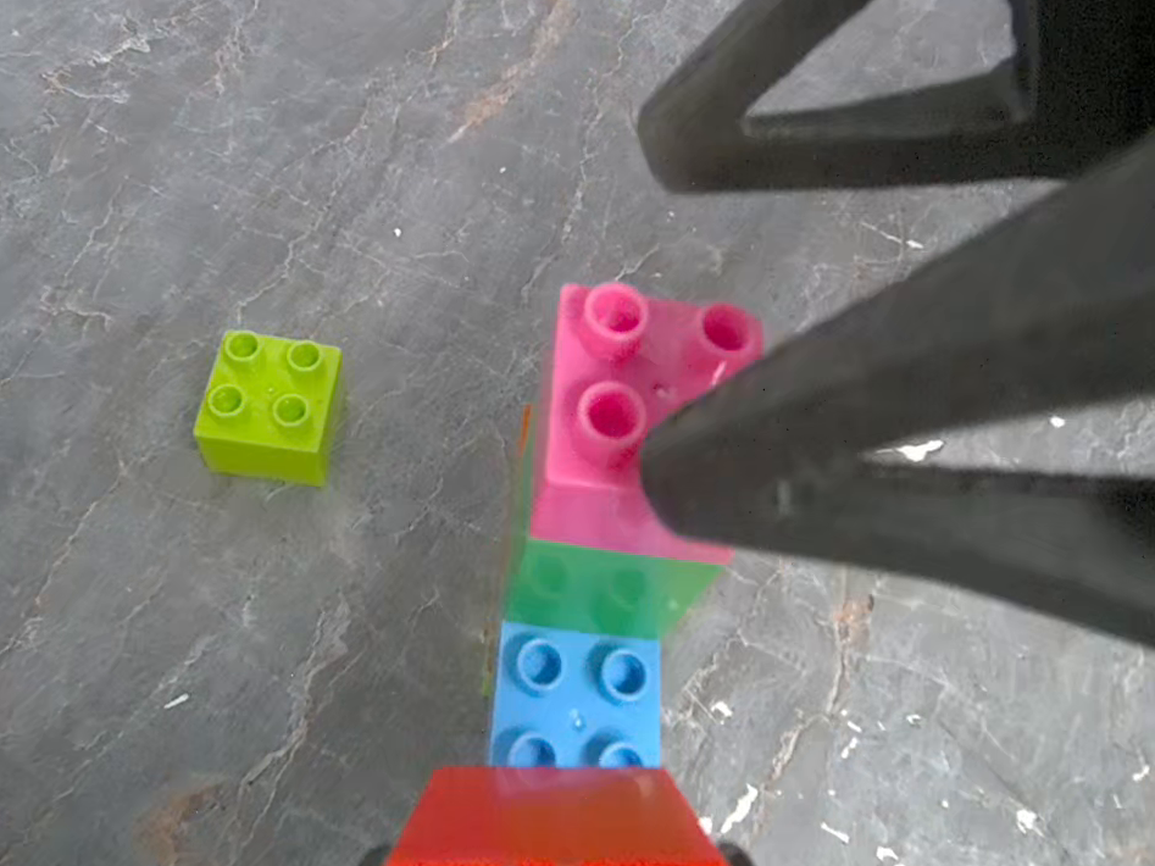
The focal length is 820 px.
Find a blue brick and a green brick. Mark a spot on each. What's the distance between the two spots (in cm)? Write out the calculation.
Blue brick: at (572, 683), depth ≈ 13.4 cm
Green brick: at (271, 404), depth ≈ 21.5 cm
Difference across the image ≈ 9.0 cm
Depth difference = 21.5 - 13.4 = 8.1 cm
Total distance = sqrt(difference across the image^2 + depth difference^2) = sqrt(9.0^2 + 8.1^2) = 12.1 cm
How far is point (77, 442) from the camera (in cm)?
22.3
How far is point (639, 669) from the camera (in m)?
0.134
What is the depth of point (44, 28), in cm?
28.9
